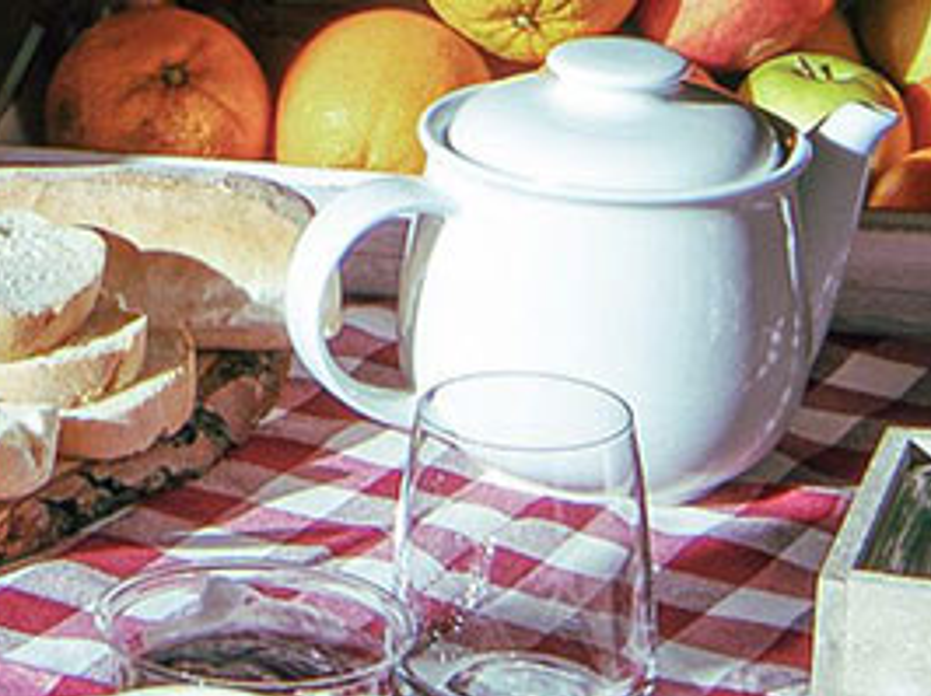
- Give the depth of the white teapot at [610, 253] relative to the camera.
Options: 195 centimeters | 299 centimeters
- 299 centimeters
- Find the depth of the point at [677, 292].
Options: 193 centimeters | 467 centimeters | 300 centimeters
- 300 centimeters
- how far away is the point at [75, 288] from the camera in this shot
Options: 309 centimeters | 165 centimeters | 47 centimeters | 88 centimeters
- 309 centimeters
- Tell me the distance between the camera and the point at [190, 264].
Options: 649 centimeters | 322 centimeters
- 322 centimeters
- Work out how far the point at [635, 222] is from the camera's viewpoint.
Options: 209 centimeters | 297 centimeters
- 297 centimeters
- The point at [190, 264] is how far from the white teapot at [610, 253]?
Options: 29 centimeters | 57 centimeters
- 29 centimeters
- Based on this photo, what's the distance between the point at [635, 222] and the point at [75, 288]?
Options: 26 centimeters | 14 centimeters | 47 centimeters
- 26 centimeters
